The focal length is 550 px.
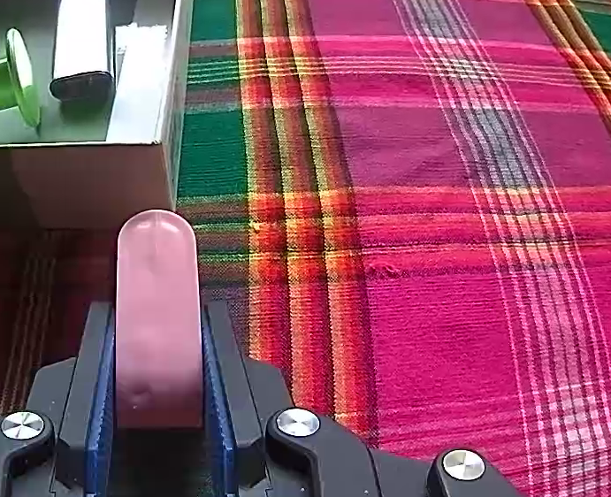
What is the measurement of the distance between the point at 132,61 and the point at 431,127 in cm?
11.0

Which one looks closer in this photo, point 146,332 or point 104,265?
point 146,332

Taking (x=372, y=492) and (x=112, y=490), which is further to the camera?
(x=112, y=490)

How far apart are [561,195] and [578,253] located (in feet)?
0.07

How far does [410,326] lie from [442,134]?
71 mm

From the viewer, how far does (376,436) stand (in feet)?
0.40

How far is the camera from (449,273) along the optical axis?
148mm

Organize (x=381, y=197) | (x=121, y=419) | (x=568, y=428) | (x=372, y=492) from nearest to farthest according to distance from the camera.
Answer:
(x=372, y=492)
(x=121, y=419)
(x=568, y=428)
(x=381, y=197)

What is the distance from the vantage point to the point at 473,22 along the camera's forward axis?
0.22 metres

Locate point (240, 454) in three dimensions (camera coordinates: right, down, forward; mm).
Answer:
(-8, 32, 79)

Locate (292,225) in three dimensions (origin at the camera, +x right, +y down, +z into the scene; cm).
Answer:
(-0.4, -0.6, 15.2)

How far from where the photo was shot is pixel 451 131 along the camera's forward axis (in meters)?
0.18

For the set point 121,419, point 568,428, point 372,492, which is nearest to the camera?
point 372,492

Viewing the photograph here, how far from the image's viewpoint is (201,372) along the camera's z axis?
0.11 meters

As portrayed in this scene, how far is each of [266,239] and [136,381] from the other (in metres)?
0.06

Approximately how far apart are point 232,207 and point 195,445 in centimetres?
6.8

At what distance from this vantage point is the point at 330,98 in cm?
18.2

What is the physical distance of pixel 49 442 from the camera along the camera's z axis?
0.07 m

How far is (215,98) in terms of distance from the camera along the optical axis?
0.18 meters

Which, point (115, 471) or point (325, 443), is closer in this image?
point (325, 443)

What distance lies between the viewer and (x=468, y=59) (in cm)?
20.1

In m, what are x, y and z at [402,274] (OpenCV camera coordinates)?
(0.027, 0.007, 0.147)

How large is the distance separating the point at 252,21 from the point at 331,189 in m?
0.09
